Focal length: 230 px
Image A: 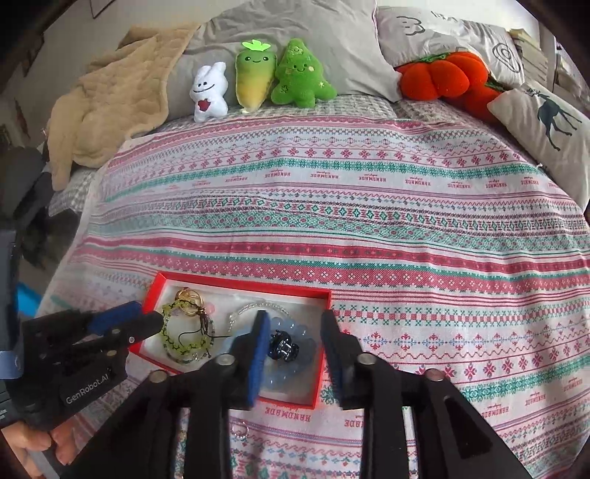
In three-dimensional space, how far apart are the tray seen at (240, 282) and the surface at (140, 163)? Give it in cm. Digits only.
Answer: 48.3
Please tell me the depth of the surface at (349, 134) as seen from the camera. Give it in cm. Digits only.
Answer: 34.1
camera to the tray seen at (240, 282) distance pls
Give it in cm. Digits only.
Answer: 19.3
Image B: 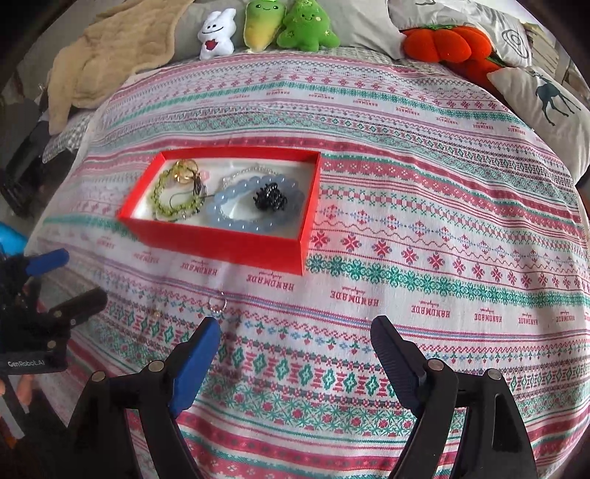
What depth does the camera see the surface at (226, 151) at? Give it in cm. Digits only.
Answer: 19.4
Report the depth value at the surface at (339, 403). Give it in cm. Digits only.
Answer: 14.4
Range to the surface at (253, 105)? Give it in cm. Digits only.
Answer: 28.8
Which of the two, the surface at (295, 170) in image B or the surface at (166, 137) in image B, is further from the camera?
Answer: surface at (166, 137) in image B
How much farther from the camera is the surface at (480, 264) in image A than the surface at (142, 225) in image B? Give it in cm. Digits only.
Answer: 4.6
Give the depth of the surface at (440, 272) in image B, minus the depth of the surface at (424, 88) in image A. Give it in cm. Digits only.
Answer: -25.7
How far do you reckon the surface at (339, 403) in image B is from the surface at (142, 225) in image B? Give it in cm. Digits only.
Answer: 21.9
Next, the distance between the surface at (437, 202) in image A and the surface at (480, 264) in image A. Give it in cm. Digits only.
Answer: 10.8
